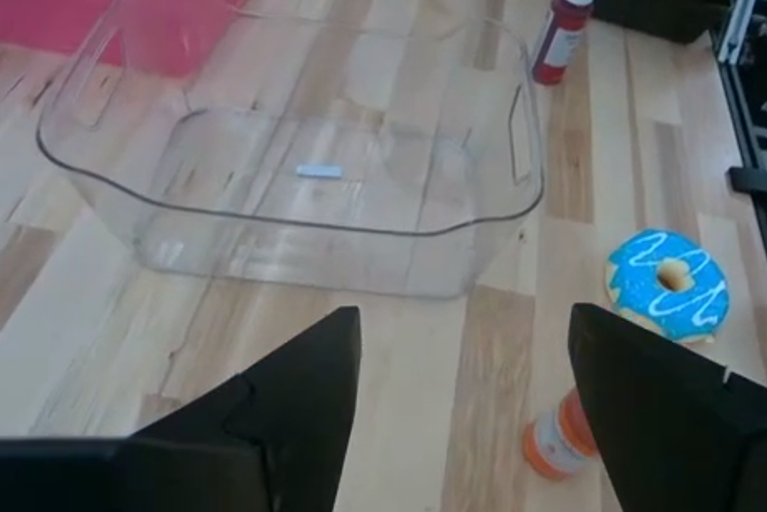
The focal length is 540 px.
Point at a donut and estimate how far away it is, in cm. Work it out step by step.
Pixel: (664, 280)
Edges: (611, 255), (727, 313)
Apparent size = √((727 - 611)² + (313 - 255)²) = 130 px
Real size ≈ 8.3 cm
Distance = focal length · real size / apparent size = 540 · 8.3 / 130 = 34.5 cm
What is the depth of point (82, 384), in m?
0.294
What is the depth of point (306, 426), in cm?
7.0
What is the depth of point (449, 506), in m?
0.290
